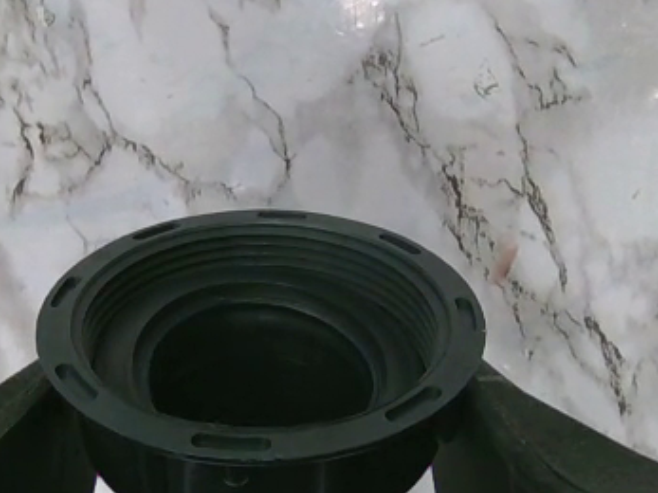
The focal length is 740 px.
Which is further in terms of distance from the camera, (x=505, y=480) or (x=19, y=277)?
(x=19, y=277)

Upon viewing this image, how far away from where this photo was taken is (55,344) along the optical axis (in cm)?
11.3

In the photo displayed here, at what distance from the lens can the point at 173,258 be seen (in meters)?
0.141

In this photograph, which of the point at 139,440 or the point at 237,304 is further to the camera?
the point at 237,304

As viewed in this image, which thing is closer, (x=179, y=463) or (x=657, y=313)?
(x=179, y=463)

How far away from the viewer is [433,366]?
0.380ft

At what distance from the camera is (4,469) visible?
0.092m

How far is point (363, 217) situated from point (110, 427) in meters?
0.136

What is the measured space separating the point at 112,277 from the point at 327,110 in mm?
107

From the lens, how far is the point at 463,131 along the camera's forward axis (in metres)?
0.212

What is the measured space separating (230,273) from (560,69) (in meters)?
0.114

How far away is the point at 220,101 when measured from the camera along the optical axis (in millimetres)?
227

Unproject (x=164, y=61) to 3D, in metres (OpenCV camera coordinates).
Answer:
(-0.051, -0.057, 0.230)

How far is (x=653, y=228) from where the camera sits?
8.06 inches

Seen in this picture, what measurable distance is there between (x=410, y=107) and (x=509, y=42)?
0.104 ft

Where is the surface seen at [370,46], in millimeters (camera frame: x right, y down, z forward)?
(12, -57, 214)

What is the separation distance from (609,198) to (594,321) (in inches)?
1.38

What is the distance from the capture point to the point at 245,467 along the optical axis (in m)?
0.092

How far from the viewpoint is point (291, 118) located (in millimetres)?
223

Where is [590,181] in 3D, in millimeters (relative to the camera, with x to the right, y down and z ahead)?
(72, -18, 206)

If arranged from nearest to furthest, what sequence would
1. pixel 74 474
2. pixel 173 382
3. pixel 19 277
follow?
pixel 74 474 < pixel 173 382 < pixel 19 277

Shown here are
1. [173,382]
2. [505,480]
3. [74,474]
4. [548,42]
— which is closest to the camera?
[505,480]
